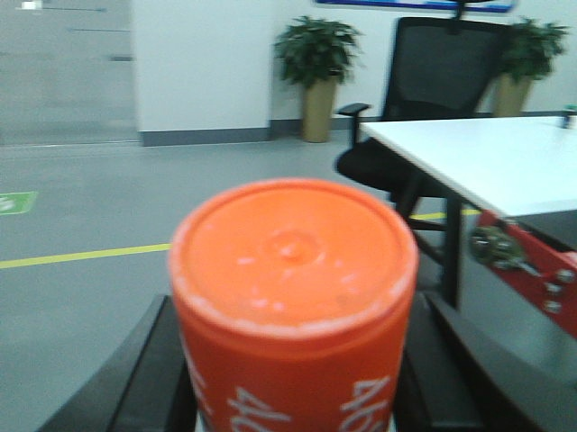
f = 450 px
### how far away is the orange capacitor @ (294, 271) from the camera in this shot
0.080 m or so.

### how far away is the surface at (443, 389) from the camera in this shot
0.081 m or so.

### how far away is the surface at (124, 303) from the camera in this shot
1.675 m or so.

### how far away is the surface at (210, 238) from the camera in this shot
0.086 m or so.

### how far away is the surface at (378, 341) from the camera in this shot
0.070 m or so.

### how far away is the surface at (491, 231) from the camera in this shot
0.733 m or so.

